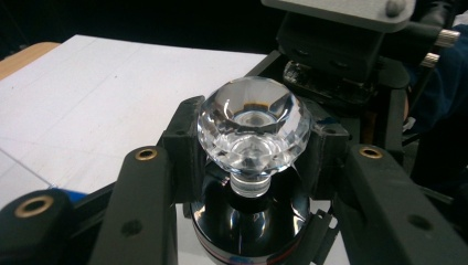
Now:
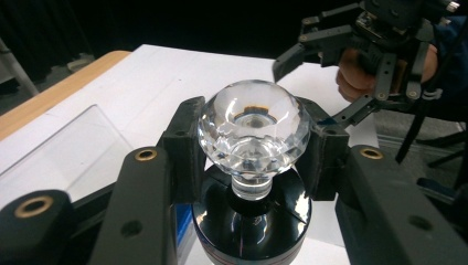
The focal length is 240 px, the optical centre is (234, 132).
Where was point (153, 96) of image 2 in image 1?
[81, 98]
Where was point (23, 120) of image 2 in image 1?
out of view
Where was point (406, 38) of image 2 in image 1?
moved
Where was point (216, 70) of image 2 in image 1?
[160, 64]
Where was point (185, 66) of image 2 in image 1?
[124, 61]
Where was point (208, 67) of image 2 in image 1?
[150, 62]
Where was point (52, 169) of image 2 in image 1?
out of view
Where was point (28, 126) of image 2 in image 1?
out of view
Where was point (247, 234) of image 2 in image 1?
moved
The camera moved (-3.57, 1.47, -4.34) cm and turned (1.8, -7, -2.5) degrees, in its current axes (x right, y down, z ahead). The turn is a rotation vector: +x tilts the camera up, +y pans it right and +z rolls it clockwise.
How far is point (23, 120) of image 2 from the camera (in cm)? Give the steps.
Same point in image 1: out of view, so can't triangulate
Estimated depth ≈ 39.0 cm
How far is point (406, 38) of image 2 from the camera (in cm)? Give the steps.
Same point in image 1: it moved, so can't triangulate
Estimated depth ≈ 19.9 cm
